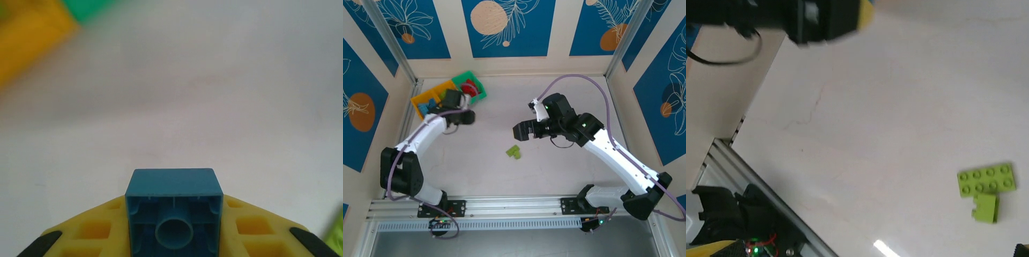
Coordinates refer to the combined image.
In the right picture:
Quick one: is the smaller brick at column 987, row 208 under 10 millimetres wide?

Nope

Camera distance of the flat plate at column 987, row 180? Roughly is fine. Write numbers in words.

Three hundred twenty-eight millimetres

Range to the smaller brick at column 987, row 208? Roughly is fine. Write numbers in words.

Three hundred three millimetres

